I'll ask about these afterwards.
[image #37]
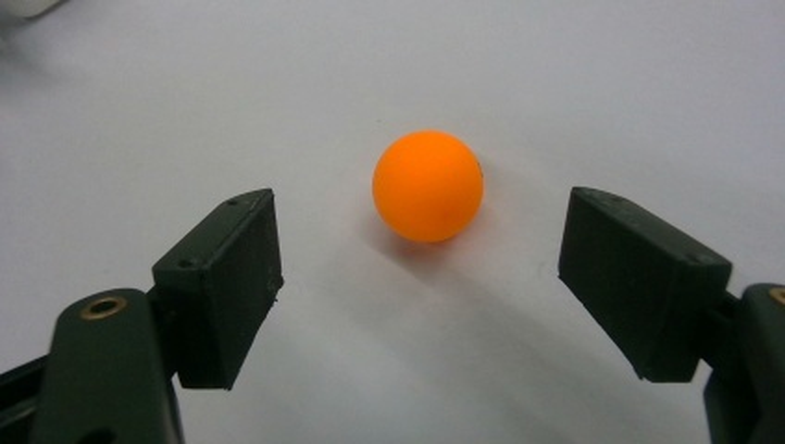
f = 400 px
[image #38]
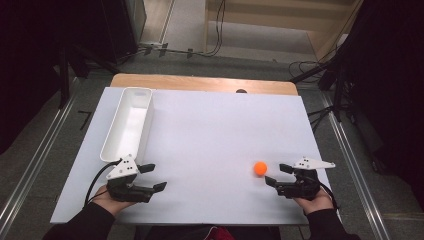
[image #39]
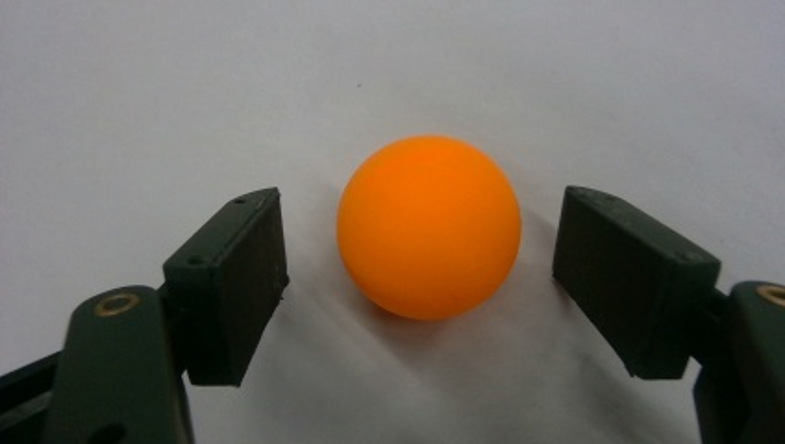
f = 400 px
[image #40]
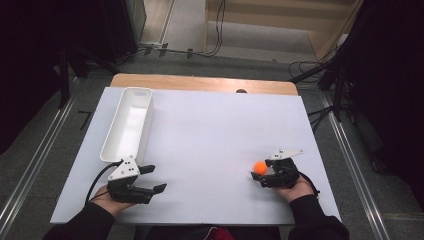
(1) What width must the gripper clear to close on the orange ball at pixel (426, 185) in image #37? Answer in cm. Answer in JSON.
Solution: {"estimate_cm": 3.8}
